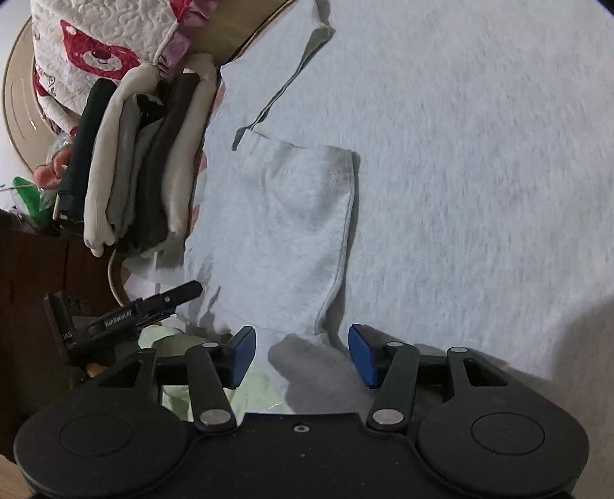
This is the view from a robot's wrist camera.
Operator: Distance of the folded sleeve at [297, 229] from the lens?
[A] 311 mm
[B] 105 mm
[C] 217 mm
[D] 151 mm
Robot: [C]
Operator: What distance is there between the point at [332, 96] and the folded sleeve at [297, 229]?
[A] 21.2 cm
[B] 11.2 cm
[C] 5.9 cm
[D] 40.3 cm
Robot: [B]
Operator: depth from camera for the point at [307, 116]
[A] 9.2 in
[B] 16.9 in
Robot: [A]
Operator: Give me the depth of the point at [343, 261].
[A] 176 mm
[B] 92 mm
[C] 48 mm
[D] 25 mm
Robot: [A]
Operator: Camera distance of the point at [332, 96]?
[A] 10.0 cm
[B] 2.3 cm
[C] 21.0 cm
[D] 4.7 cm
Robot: [C]
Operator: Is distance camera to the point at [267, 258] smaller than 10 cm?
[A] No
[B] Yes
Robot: [A]
